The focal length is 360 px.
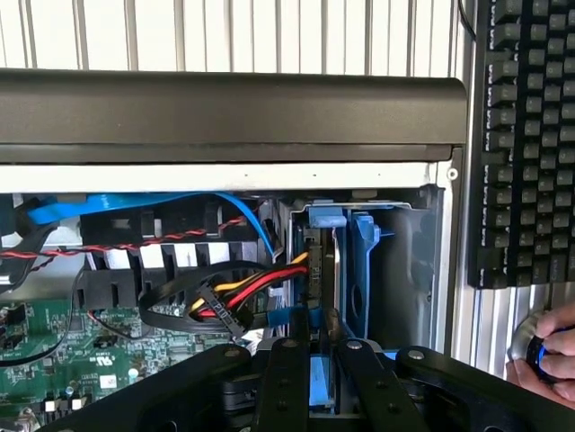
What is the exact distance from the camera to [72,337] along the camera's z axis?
298mm

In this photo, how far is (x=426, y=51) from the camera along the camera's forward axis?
318mm

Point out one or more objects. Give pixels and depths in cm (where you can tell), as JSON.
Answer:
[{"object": "case wall", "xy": [439, 269], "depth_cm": 16.4}, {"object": "keyboard", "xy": [526, 136], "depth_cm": 30.2}, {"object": "disk", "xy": [322, 382]}]

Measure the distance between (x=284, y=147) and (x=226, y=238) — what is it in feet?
0.288

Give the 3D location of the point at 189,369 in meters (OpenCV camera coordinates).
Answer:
(-0.026, 0.040, 0.093)

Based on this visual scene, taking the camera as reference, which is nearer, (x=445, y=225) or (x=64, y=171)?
(x=64, y=171)

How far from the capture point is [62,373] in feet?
0.987

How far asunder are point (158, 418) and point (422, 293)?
15.0 cm

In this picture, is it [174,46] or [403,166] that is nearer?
[403,166]

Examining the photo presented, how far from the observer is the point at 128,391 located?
0.267 ft

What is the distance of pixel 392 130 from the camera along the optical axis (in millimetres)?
149

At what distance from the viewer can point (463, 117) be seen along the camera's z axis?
152 mm

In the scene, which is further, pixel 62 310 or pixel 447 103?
pixel 62 310

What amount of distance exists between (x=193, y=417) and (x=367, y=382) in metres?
0.045

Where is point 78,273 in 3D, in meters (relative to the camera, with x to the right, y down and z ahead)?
(-0.163, 0.042, 0.274)

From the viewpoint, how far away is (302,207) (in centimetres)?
16.6

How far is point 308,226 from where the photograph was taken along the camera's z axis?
172mm
